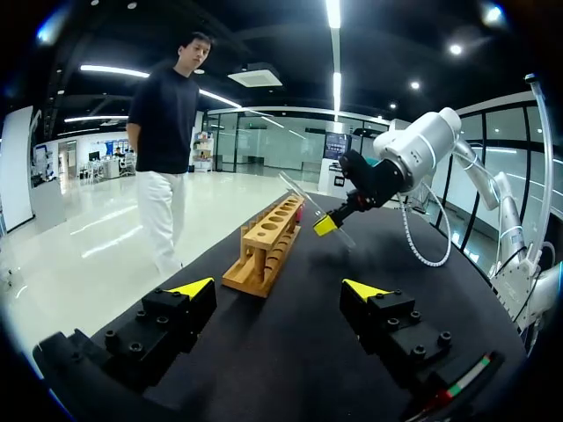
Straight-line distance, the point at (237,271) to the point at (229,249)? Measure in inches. ~4.0 inches
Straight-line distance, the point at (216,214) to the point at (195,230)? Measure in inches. ~23.6 inches
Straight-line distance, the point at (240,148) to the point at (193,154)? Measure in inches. ~61.8 inches
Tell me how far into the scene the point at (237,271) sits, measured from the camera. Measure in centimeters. ~26.6 centimeters
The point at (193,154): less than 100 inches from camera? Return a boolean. false
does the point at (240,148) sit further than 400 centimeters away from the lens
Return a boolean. true
